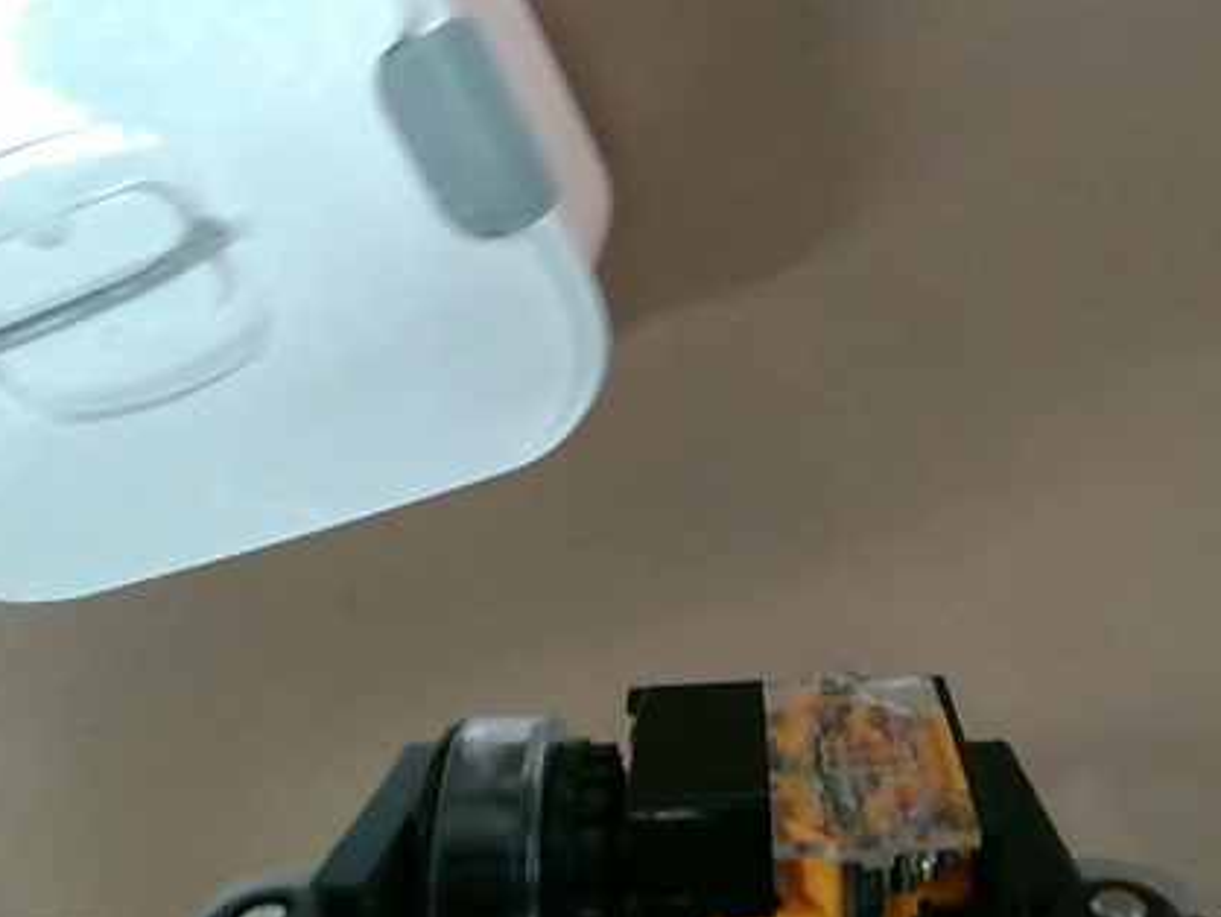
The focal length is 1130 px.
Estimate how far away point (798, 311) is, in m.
0.545
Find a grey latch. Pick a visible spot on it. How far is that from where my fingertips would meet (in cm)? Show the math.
Where the fingertips would meet: pixel (709, 784), depth ≈ 16.4 cm
Grey latch: pixel (448, 97), depth ≈ 34.4 cm
Forward = object depth − fingertip depth = 34.4 − 16.4 = 18.0 cm
Right of the fingertips ≈ -9.2 cm
Down from the fingertips ≈ -14.4 cm
Total distance = √(forward² + right² + down²) = √(18.0² + (-9.2)² + (-14.4)²) = 24.8 cm
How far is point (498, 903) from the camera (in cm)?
12.6
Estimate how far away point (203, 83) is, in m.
0.353
